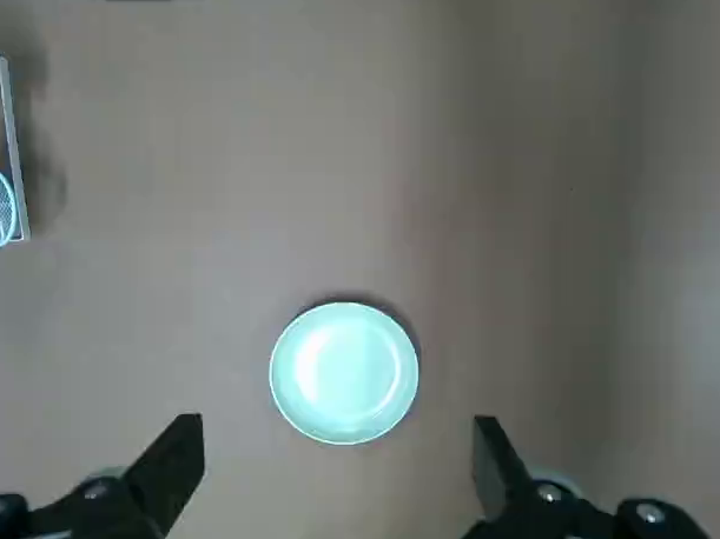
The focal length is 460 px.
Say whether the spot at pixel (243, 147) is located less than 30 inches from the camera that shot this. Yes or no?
yes
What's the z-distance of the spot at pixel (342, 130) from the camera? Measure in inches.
23.5 inches
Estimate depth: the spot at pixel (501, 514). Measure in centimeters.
9.3 centimeters
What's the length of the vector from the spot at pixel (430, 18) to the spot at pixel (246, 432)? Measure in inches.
24.0 inches
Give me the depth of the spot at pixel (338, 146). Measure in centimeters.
60.0 centimeters
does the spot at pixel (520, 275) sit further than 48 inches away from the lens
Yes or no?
no
